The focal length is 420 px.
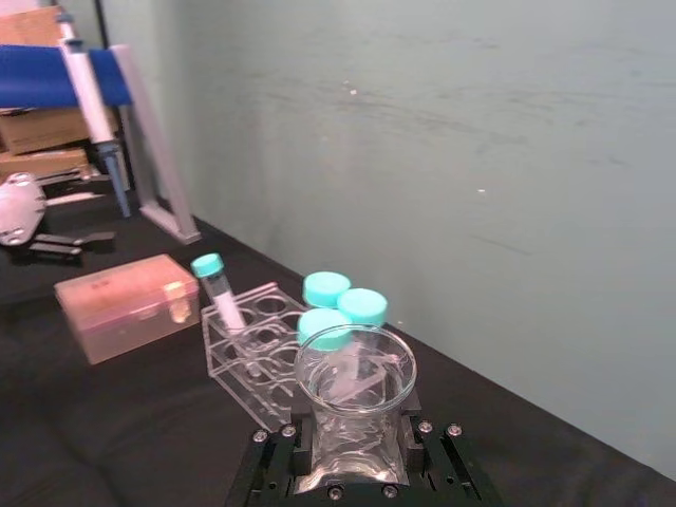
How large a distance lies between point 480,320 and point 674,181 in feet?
1.31

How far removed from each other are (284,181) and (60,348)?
0.79 m

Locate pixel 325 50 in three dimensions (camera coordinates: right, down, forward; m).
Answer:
(-0.022, -0.436, 0.882)

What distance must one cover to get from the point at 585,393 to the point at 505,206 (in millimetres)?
357

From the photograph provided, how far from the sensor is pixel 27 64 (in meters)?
0.48

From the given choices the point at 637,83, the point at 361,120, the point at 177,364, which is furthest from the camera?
the point at 361,120

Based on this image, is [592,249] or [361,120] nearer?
[592,249]

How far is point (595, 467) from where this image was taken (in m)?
0.32

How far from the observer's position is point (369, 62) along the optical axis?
0.81m

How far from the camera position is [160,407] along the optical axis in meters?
0.35

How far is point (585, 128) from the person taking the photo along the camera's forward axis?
0.59m

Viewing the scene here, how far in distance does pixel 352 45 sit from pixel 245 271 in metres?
0.54

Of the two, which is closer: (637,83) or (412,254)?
(637,83)

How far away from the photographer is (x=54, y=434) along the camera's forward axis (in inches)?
12.67

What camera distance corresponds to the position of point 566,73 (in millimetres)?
584

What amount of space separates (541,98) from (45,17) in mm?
1804

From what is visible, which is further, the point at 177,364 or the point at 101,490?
the point at 177,364

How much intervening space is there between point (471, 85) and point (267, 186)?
66.3 centimetres

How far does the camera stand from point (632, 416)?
680 mm

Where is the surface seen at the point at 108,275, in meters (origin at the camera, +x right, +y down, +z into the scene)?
(-0.242, 0.022, 0.439)

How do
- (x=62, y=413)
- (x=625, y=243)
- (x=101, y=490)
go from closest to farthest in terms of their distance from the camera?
(x=101, y=490), (x=62, y=413), (x=625, y=243)

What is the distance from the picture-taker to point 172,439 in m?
0.32

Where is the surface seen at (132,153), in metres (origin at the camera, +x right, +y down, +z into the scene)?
(-0.331, -0.164, 0.671)
